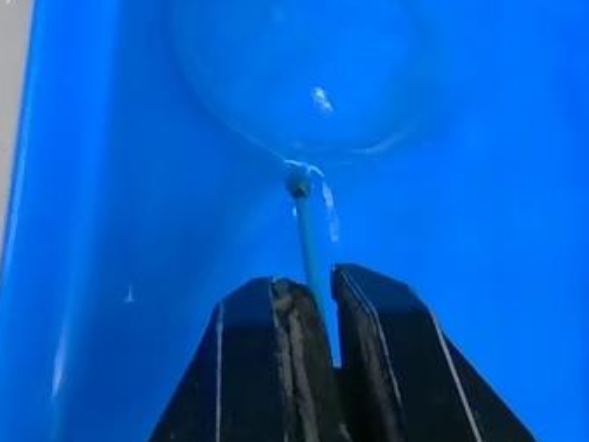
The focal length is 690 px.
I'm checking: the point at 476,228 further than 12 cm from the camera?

Yes

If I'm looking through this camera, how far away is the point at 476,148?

Around 17.7 cm

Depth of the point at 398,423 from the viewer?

Around 6.1 cm

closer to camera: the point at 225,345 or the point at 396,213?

The point at 225,345

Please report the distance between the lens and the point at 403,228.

Around 16.4 cm

